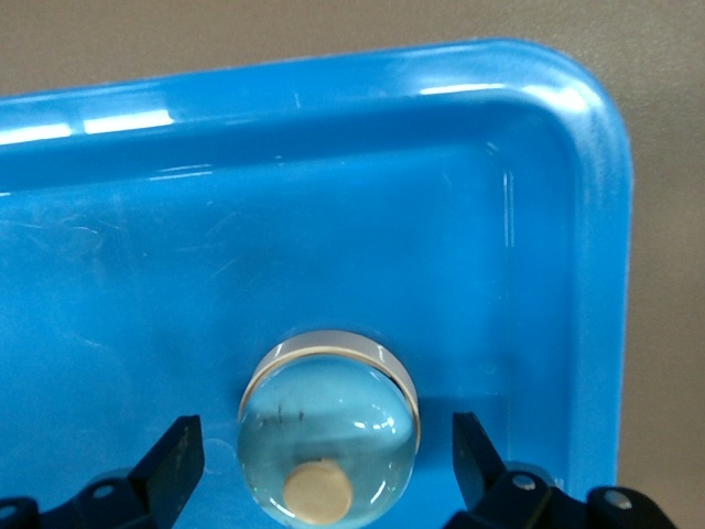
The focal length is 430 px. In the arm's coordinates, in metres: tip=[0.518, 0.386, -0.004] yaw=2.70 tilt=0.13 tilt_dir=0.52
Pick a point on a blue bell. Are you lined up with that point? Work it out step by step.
Blue bell: at (328, 424)
Going straight down, the gripper lands at: (326, 421)
Error right in the picture ≈ 0.006 m
Error up in the picture ≈ 0.023 m
Picture right, in the arm's axes = (cos(yaw), sin(yaw)) = (cos(2.70), sin(2.70)) = (-0.904, 0.427)
Picture up, in the arm's axes = (-sin(yaw), cos(yaw)) = (-0.427, -0.904)
Move = error right × picture right + error up × picture up = 0.006 × (-0.904, 0.427) + 0.023 × (-0.427, -0.904) = (-0.015, -0.018) m
Target = tip + move = (0.518, 0.386) + (-0.015, -0.018) = (0.503, 0.368) m
Distance to move = √((-0.015)² + (-0.018)²) = 0.023 m
Lined up (within 0.02 m)? 0.023 ≥ 0.02, so no
